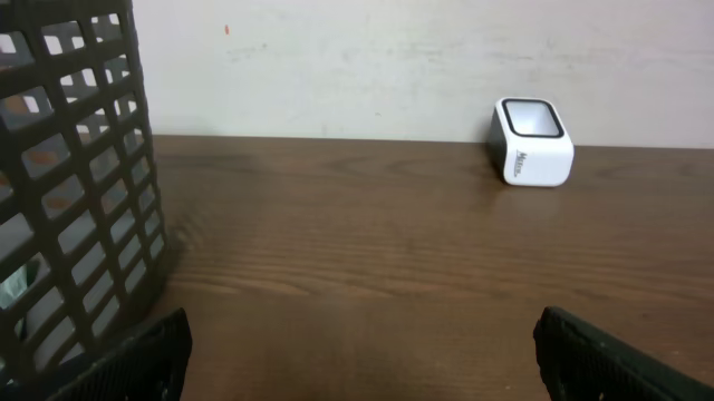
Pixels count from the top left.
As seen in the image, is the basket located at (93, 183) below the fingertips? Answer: No.
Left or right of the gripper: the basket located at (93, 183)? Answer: Left.
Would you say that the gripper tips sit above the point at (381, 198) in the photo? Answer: No.
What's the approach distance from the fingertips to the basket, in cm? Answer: 12.2 cm.
